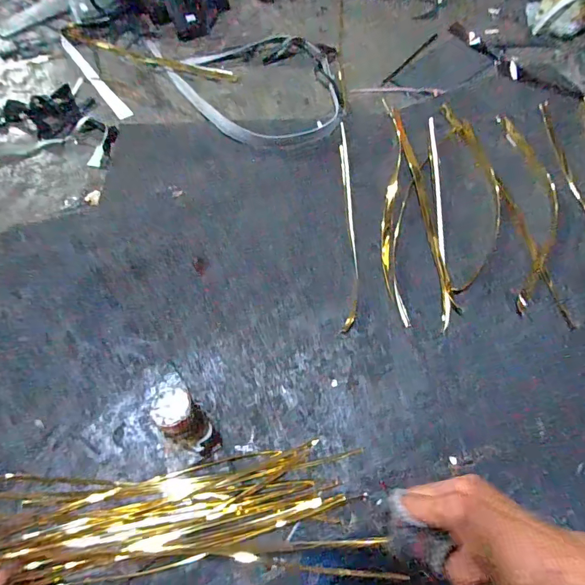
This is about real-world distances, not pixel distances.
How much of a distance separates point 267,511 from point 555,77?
1074mm

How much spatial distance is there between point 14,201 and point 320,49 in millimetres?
773

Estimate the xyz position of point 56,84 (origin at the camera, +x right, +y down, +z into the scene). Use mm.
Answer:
(-553, -486, 916)

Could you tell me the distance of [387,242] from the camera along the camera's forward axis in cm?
72.3

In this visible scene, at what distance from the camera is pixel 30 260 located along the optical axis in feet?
2.321

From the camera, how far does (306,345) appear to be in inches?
26.06

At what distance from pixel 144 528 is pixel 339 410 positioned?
1.061 ft

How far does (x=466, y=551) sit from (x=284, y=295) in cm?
46.7

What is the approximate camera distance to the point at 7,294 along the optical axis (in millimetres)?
677

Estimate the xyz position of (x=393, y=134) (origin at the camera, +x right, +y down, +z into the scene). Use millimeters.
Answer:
(211, -331, 820)

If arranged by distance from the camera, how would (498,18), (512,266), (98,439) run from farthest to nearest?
(498,18), (512,266), (98,439)

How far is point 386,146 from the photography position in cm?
80.9

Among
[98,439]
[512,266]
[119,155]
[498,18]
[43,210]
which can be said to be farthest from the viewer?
[498,18]

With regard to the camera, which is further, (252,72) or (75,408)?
(252,72)

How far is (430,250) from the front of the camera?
712 millimetres

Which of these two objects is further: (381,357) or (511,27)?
(511,27)

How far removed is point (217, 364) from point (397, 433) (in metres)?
0.309

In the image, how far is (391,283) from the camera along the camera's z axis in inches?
27.28

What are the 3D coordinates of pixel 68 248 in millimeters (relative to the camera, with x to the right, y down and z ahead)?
(-416, -81, 726)

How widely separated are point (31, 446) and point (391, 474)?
1.757ft

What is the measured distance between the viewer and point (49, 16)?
102.7 centimetres

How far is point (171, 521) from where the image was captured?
55.2 centimetres

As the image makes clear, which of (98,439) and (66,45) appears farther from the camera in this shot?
(66,45)
